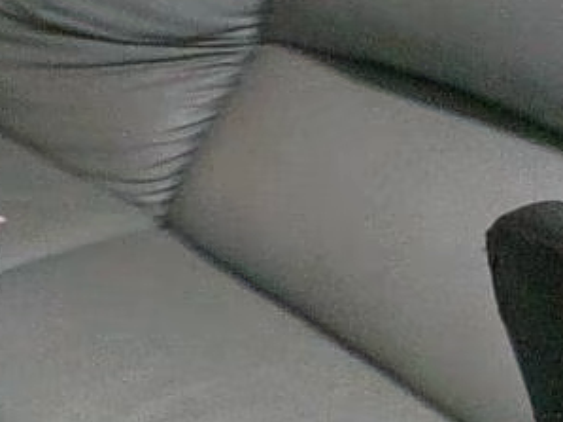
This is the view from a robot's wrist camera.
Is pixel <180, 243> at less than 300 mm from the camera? No
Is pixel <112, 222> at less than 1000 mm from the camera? Yes
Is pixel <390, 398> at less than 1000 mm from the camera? Yes
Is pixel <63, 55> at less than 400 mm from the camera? No
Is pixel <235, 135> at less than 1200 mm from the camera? Yes
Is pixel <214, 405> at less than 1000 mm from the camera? Yes
